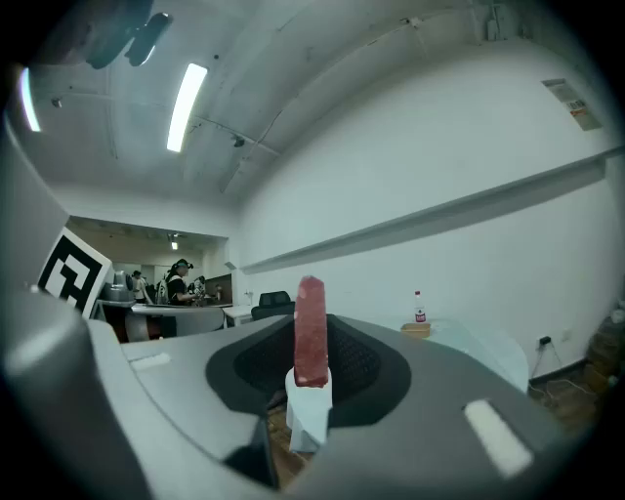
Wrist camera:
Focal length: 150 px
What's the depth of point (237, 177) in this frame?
Approx. 2.52 m.
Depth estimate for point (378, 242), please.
Approx. 1.18 m.
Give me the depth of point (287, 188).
Approx. 1.88 m.
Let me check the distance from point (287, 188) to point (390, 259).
Approx. 1.51 m.
